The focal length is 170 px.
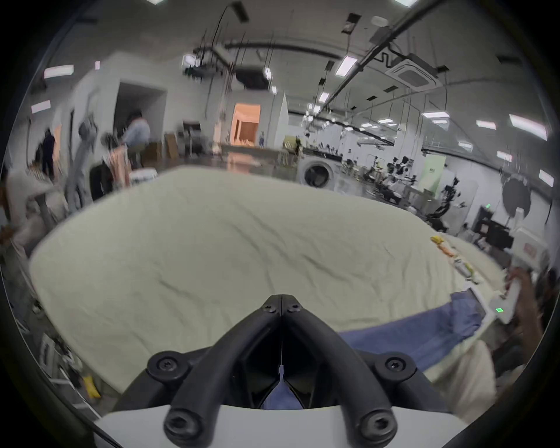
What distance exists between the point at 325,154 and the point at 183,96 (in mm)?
5477

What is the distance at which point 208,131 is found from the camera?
5.455 metres

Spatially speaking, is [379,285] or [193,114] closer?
[379,285]

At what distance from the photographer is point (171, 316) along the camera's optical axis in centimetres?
18.2

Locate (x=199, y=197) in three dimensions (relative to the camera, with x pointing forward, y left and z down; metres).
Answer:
(0.549, 0.291, -0.097)

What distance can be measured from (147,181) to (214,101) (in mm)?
6550

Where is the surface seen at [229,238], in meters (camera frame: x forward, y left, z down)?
(0.382, 0.121, 0.034)

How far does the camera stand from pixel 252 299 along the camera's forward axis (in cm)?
25.1

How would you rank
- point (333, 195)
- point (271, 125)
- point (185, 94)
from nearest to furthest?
point (333, 195) → point (185, 94) → point (271, 125)

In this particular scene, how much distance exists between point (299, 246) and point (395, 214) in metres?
0.902

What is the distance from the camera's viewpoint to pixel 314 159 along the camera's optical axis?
206.4cm

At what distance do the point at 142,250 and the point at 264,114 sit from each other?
7.127m

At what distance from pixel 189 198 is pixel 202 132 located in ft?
21.804

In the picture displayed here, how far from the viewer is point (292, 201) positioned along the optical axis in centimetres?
72.1

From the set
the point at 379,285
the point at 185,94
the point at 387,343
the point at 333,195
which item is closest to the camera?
the point at 387,343

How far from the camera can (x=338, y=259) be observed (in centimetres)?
40.3

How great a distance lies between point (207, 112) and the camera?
5.079 m

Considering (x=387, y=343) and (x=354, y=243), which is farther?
(x=354, y=243)

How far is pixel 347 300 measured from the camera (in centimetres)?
29.1

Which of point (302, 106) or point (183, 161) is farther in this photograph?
point (302, 106)

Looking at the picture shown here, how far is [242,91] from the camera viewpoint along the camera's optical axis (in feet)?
17.255

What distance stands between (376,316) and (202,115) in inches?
289.89

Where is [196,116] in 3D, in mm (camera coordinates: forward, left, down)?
(4933, 3213, -4137)
